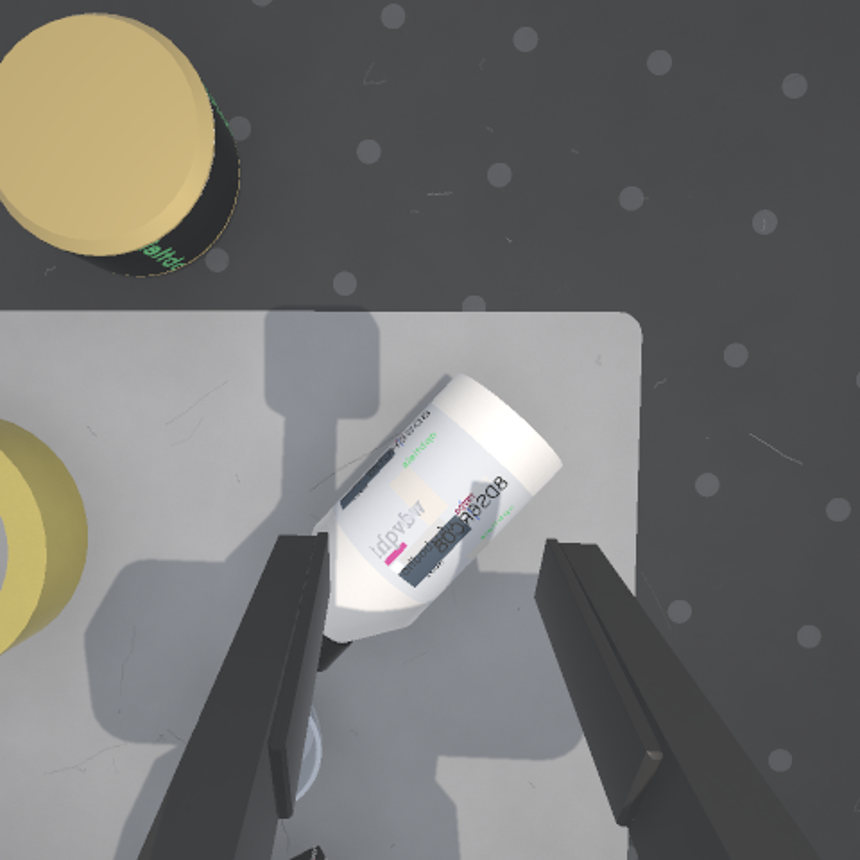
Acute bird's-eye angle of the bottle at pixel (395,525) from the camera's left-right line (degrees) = 47
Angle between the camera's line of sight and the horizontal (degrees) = 86
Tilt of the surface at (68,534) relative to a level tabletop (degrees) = 90
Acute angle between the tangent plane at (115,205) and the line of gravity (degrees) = 90
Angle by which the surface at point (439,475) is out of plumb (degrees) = 72
